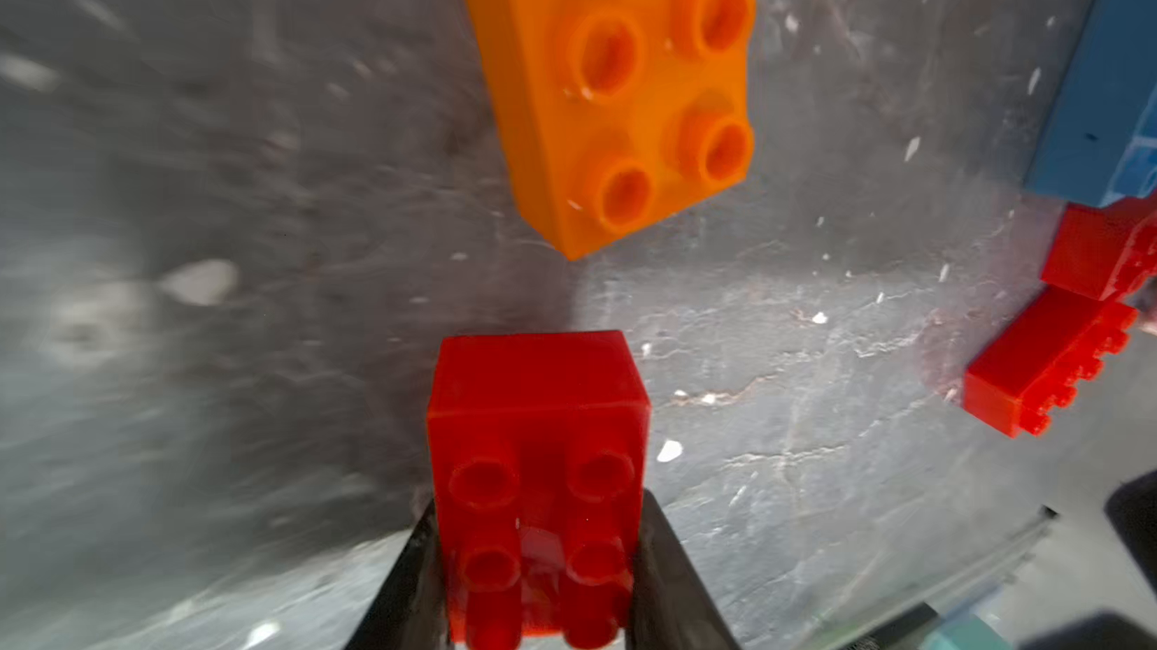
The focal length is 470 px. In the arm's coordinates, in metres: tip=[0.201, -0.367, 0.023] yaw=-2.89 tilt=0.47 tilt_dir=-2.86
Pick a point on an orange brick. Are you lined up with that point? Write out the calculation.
Orange brick: pixel (605, 41)
Going straight down, the gripper lands at: (542, 524)
Gap right in the image: about 0.003 m
Gap up in the image: about 0.084 m
Image right, in the arm's axes = (cos(yaw), sin(yaw)) = (cos(-2.89), sin(-2.89)) = (-0.969, -0.249)
Image up, in the arm's axes = (-sin(yaw), cos(yaw)) = (0.249, -0.969)
Move = gap right * image right + gap up * image up = 0.003 * (-0.969, -0.249) + 0.084 * (0.249, -0.969) = (0.018, -0.082) m
New position = tip + move = (0.201, -0.367) + (0.018, -0.082) = (0.219, -0.449) m
Length of the move = sqrt(0.018^2 + (-0.082)^2) = 0.084 m
Lined up (within 0.02 m)? 0.084 >= 0.02, so no
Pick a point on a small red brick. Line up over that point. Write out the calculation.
Small red brick: pixel (537, 411)
Going straight down, the gripper lands at: (542, 524)
Gap right in the image: about -0.006 m
Gap up in the image: about 0.039 m
Image right, in the arm's axes = (cos(yaw), sin(yaw)) = (cos(-2.89), sin(-2.89)) = (-0.969, -0.249)
Image up, in the arm's axes = (-sin(yaw), cos(yaw)) = (0.249, -0.969)
Move = gap right * image right + gap up * image up = -0.006 * (-0.969, -0.249) + 0.039 * (0.249, -0.969) = (0.016, -0.036) m
New position = tip + move = (0.201, -0.367) + (0.016, -0.036) = (0.217, -0.403) m
Length of the move = sqrt(0.016^2 + (-0.036)^2) = 0.039 m
Lined up before moving (within 0.02 m)? 0.039 >= 0.02, so no
